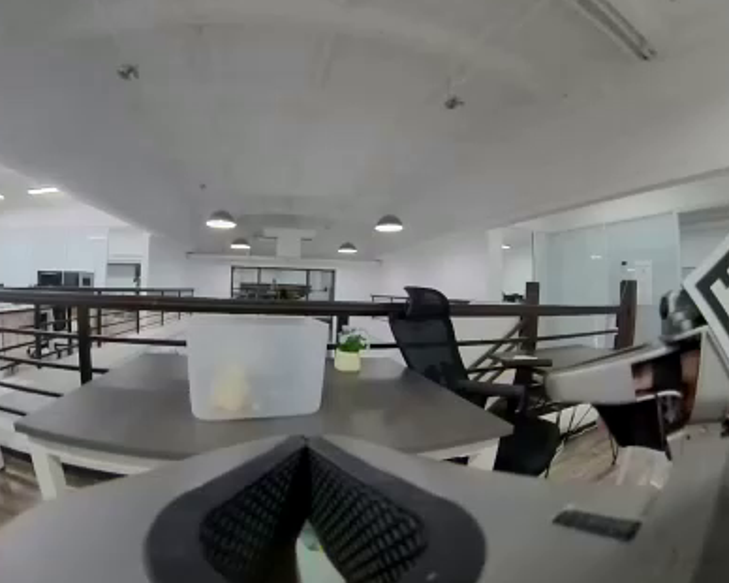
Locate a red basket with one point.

not found

How far back from the lens is pixel (416,301) (feet)?

4.5 ft

For this image, determine the depth of pixel (476,299). [feet]

15.9 ft

